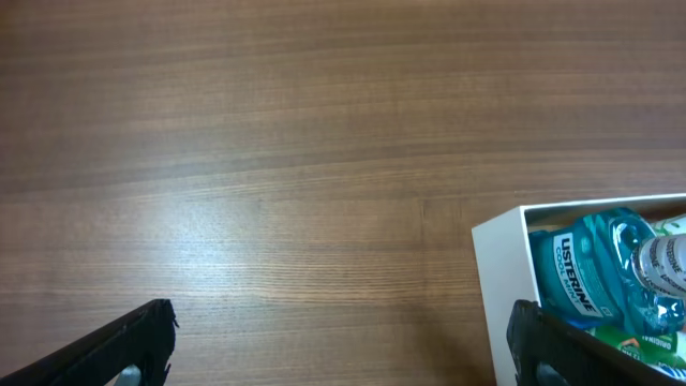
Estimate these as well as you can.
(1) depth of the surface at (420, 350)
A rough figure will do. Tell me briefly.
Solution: Relative to the camera, the surface at (420, 350) sits at a depth of 12 in.
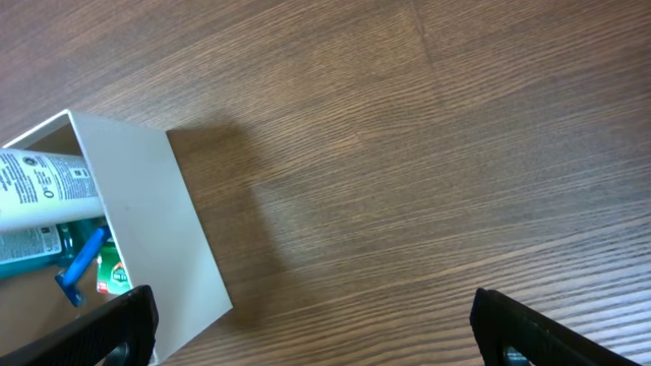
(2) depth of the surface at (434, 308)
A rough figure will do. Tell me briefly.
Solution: Relative to the camera, the surface at (434, 308) sits at a depth of 11 in.
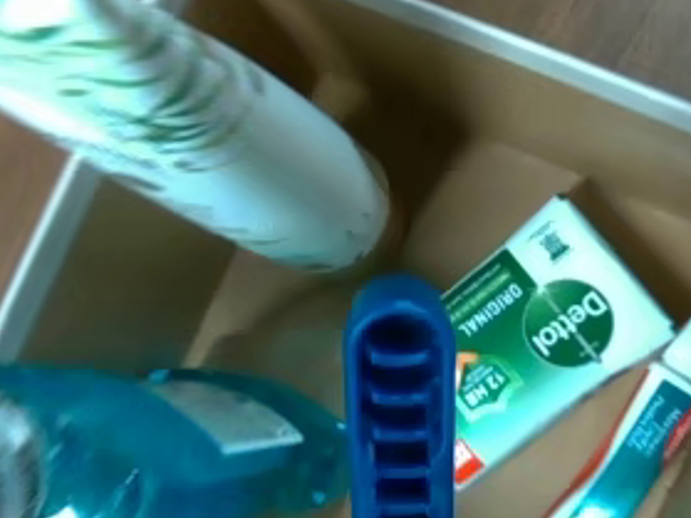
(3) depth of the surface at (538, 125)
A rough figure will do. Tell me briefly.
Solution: Relative to the camera, the surface at (538, 125) sits at a depth of 9 in.
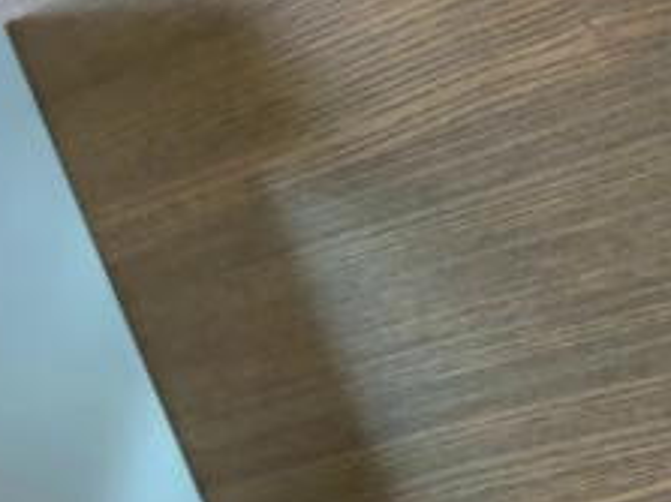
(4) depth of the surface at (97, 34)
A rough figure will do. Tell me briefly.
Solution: Relative to the camera, the surface at (97, 34) sits at a depth of 13 in.
